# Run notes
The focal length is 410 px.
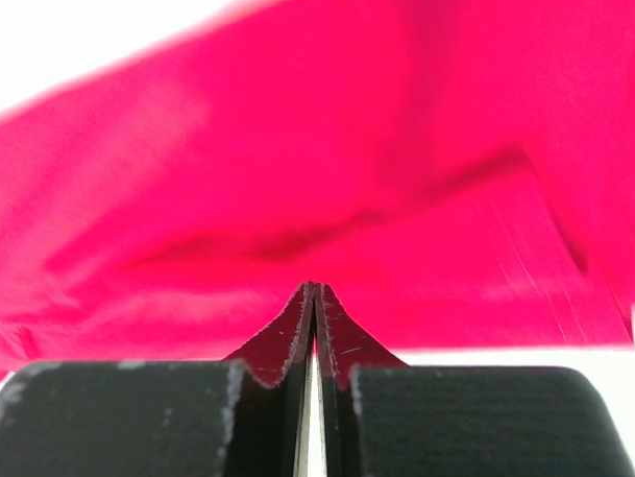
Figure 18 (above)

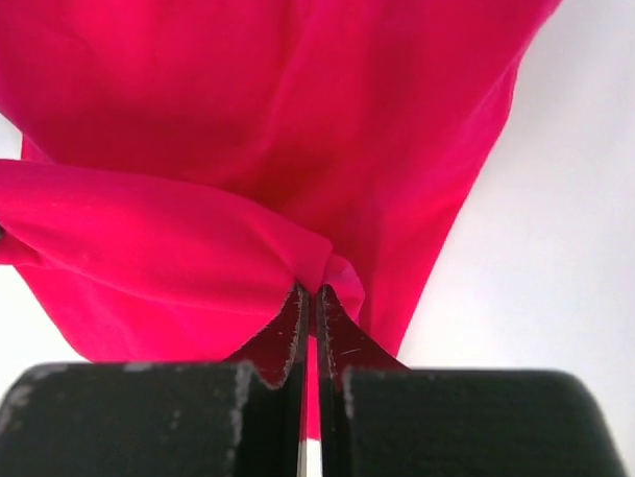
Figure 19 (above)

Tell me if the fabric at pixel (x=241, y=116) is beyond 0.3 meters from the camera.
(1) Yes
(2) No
2
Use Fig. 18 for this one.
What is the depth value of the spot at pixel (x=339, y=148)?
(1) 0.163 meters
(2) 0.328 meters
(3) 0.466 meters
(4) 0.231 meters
1
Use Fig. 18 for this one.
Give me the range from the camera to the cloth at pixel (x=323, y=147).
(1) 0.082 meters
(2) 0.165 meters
2
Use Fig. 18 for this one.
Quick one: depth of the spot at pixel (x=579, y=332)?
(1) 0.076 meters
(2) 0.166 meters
2
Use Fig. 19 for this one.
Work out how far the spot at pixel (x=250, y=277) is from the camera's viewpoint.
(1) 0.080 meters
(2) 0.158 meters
2
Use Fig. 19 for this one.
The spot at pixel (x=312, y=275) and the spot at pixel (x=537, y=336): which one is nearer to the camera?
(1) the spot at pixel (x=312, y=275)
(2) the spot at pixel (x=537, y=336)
1
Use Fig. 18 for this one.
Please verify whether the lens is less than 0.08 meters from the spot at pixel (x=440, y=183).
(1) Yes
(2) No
2
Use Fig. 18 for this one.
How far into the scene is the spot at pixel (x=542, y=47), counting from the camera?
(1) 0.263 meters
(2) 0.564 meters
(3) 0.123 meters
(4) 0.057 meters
3
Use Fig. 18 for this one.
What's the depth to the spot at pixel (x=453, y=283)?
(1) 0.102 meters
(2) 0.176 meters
2
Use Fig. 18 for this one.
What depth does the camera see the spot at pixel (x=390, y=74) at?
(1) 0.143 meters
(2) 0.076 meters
1
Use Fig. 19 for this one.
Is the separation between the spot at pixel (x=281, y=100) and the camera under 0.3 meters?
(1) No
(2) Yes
2
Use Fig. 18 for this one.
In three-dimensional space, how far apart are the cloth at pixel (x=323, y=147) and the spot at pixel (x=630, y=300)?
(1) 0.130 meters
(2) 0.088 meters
1
